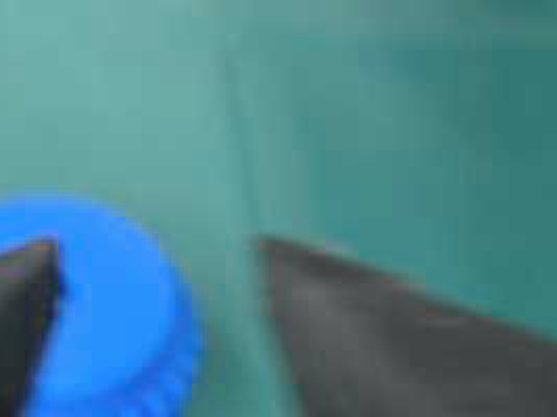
The photo places the surface at (x=90, y=274) at a depth of 15 inches.
Judging by eye, the surface at (x=30, y=92) is 19 inches from the camera.
Of the surface at (x=136, y=274) and the surface at (x=397, y=103), the lower depth value goes to the surface at (x=136, y=274).
